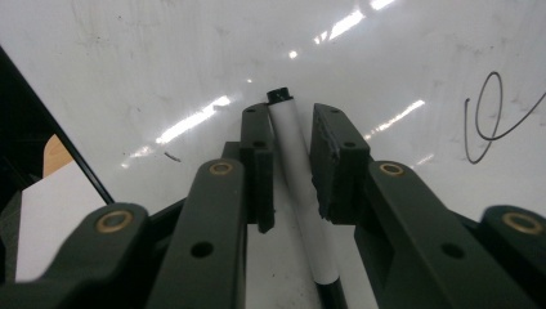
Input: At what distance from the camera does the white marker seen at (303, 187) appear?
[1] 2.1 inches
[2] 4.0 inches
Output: [2]
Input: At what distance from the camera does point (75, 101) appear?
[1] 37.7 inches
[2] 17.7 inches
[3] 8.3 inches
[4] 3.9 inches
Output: [4]
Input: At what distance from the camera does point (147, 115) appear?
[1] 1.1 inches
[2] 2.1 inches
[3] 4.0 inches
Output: [3]
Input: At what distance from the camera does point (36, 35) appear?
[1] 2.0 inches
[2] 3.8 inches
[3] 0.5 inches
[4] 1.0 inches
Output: [2]
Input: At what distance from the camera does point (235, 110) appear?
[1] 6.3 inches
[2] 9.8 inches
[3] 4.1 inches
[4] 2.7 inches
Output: [3]
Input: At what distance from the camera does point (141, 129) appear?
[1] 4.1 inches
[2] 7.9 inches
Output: [1]
